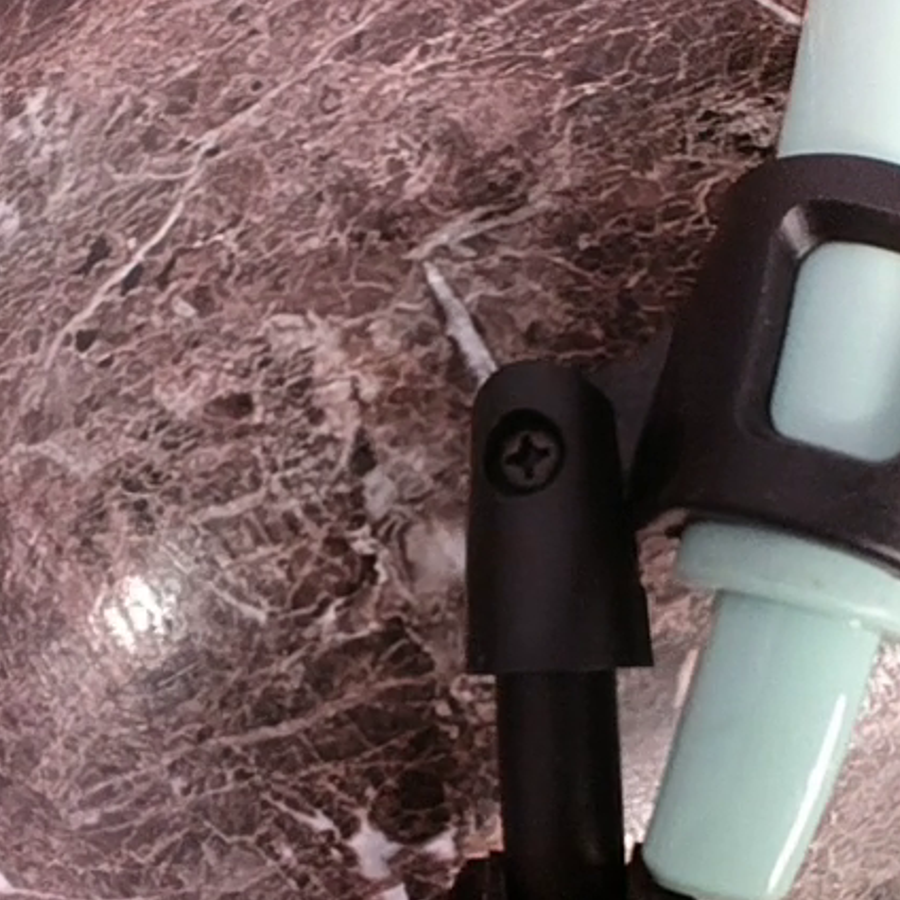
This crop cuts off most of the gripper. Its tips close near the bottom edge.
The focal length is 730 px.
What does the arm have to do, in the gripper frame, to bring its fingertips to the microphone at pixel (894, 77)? right by 40 mm, up by 105 mm, forward by 26 mm
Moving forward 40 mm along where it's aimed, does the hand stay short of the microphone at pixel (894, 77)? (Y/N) N
